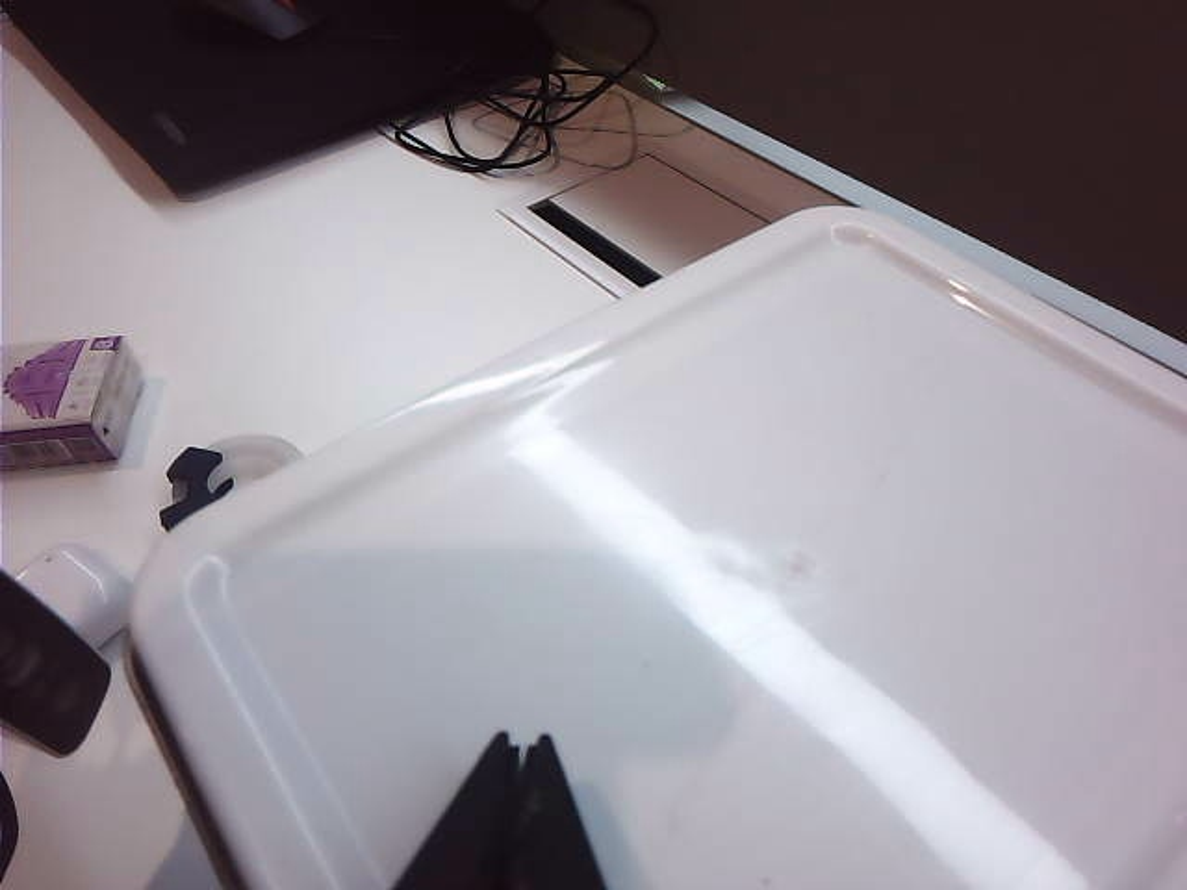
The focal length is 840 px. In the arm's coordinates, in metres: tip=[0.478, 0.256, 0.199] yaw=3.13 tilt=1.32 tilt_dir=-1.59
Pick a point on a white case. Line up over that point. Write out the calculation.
White case: at (73, 581)
Spot straight below the gripper: (531, 855)
Gap right in the image: about -0.170 m
Gap up in the image: about 0.124 m
Image right, in the arm's axes = (cos(yaw), sin(yaw)) = (cos(3.13), sin(3.13)) = (-1.000, 0.012)
Image up, in the arm's axes = (-sin(yaw), cos(yaw)) = (-0.012, -1.000)
Move = gap right * image right + gap up * image up = -0.170 * (-1.000, 0.012) + 0.124 * (-0.012, -1.000) = (0.169, -0.126) m
New position = tip + move = (0.478, 0.256) + (0.169, -0.126) = (0.647, 0.130) m
Distance to move = sqrt(0.169^2 + (-0.126)^2) = 0.211 m
Already lined up (within 0.02 m)? 0.211 >= 0.02, so no
